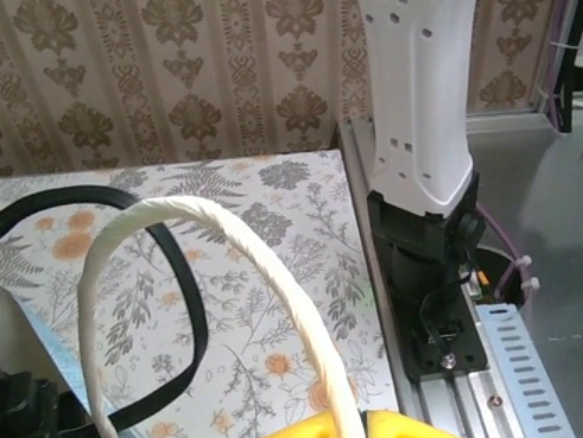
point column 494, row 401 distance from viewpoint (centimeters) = 42
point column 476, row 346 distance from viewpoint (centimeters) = 46
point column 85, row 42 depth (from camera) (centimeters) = 67
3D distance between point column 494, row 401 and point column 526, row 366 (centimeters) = 5
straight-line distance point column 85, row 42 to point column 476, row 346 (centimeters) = 55
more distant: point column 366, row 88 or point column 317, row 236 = point column 366, row 88
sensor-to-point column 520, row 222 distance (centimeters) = 58
